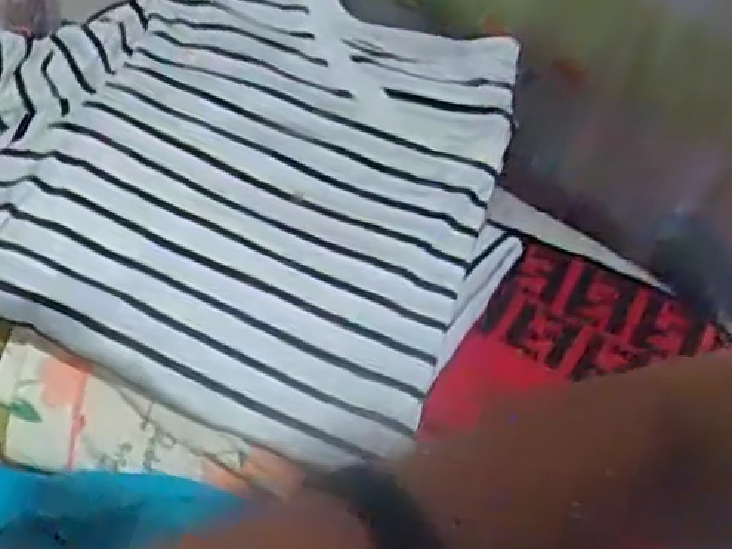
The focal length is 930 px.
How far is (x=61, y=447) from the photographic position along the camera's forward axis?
44.6 cm

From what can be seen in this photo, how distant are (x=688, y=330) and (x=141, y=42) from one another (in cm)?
38.9

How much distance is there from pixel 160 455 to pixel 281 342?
83 mm

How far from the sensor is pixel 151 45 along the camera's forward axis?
0.534m

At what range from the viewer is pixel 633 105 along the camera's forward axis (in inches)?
25.06

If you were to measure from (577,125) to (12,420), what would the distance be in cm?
41.8

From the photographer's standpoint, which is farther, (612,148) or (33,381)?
(612,148)

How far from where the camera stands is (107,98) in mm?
492

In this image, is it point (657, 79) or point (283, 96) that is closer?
point (283, 96)

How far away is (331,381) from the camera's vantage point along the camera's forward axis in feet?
1.558

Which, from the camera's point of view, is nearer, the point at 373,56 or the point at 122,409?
the point at 122,409

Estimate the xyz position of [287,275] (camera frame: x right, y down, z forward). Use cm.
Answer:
(-4.2, 0.1, 48.5)

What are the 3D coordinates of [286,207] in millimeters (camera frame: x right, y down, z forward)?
(-44, -36, 506)

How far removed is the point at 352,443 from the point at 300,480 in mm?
32

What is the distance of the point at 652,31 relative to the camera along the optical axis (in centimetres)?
59.0

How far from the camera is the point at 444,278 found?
1.710 feet

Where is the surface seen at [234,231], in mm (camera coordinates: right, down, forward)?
(-70, -23, 487)

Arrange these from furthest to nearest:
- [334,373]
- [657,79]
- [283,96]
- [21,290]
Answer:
[657,79], [283,96], [334,373], [21,290]

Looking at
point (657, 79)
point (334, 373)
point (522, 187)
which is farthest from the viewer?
point (522, 187)

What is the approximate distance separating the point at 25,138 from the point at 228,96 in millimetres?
120

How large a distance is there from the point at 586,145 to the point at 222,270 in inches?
11.92

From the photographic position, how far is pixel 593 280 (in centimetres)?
65.0

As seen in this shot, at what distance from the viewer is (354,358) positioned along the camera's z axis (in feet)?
1.585
